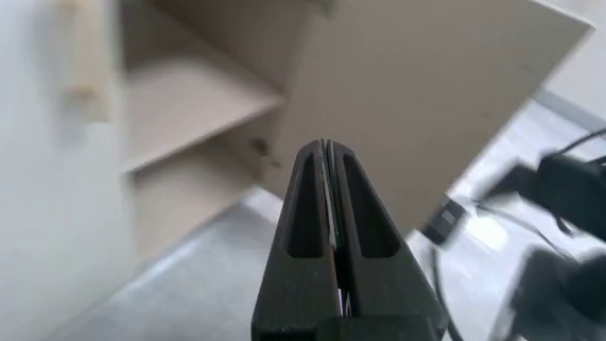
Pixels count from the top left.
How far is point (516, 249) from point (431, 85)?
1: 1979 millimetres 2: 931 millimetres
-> 2
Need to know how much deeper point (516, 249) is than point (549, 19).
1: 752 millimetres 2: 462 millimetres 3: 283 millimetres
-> 1
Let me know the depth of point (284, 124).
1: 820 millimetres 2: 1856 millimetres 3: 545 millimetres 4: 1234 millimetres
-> 1
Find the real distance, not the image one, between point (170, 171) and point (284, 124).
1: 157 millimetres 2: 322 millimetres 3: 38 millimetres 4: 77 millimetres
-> 2
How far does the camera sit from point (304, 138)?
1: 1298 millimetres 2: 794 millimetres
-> 2
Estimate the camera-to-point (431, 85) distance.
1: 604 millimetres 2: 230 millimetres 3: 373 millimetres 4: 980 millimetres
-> 1
